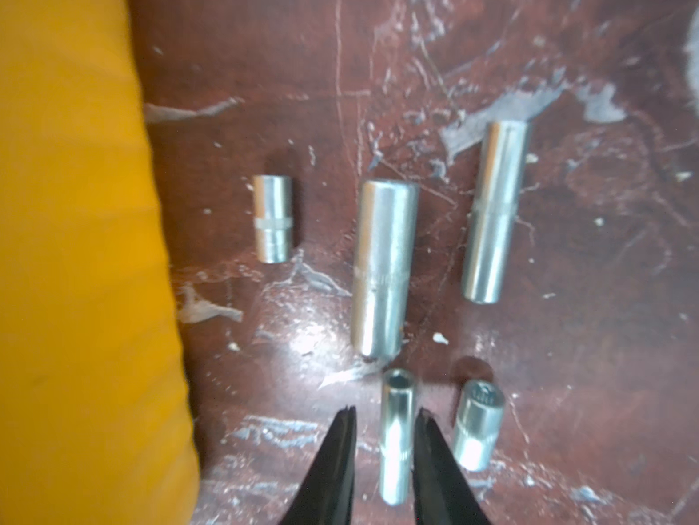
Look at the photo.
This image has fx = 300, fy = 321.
- How far does the short socket at (476,426) sit from the gripper fingertips? (Unit: mm) Roughly is fine. Spell it out.
- Thirty-one millimetres.
